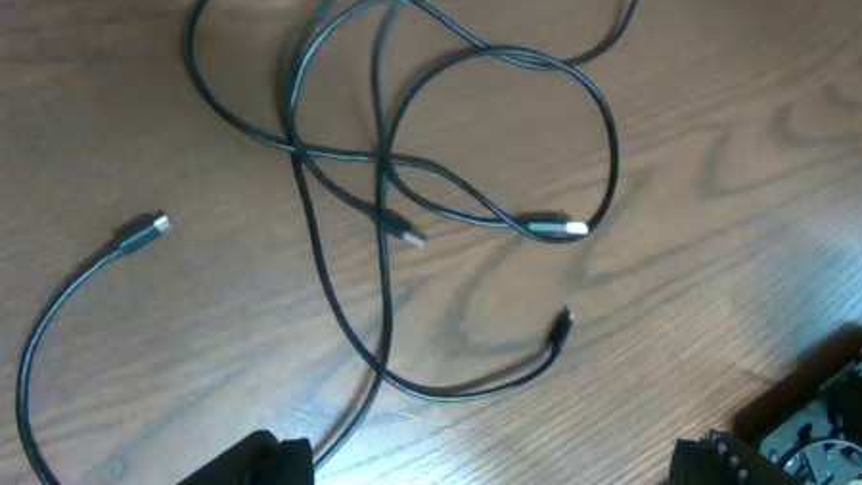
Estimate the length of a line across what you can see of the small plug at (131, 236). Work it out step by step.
Actual size: about 3.1 cm
Edge pixels: (113, 248), (165, 217)
Size in the image = sqrt((165 - 113)^2 + (248 - 217)^2) = 61 px
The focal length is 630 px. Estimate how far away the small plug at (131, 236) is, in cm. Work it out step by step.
Distance = focal length * actual size / size in the image = 630 * 3.1 / 61 = 32.0 cm
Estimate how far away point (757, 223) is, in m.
0.49
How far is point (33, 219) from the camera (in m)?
0.31
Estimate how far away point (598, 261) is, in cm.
43.4
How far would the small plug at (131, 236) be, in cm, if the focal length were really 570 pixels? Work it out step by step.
Distance = focal length * actual size / size in the image = 570 * 3.1 / 61 = 29.0 cm
